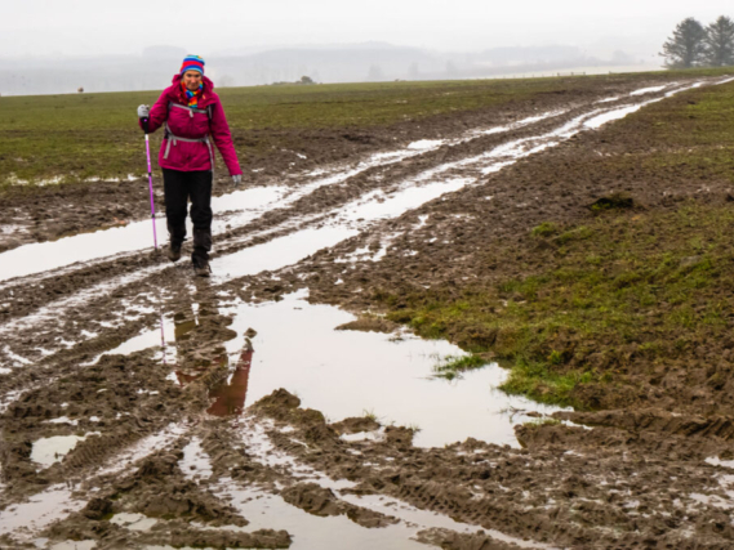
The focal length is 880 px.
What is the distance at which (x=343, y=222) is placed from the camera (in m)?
14.0

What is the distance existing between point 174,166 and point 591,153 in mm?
13153

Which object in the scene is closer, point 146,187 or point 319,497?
point 319,497

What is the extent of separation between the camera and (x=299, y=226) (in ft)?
45.2

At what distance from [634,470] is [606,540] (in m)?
0.94

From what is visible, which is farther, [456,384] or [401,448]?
[456,384]

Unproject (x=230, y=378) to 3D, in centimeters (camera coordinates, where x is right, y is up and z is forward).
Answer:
(-114, -86, 730)

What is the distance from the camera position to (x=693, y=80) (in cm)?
6726

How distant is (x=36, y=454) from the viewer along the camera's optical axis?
574 centimetres

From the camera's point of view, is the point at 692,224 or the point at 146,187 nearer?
the point at 692,224

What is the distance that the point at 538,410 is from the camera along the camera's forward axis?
652 centimetres

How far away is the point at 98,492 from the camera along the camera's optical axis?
202 inches

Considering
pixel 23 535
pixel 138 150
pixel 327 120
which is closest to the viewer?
pixel 23 535

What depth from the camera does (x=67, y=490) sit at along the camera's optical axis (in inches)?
205

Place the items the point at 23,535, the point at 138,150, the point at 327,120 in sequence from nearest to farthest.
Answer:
the point at 23,535 < the point at 138,150 < the point at 327,120

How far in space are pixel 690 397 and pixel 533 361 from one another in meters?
1.47

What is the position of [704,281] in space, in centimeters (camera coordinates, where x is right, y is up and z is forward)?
(333, -6, 861)

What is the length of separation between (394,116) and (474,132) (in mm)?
7701

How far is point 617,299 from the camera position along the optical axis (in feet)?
28.6

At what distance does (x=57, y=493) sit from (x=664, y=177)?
13.7 meters

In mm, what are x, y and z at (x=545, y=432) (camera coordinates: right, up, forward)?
(1217, -1076, 5993)

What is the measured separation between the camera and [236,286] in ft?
33.4

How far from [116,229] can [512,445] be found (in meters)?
9.60
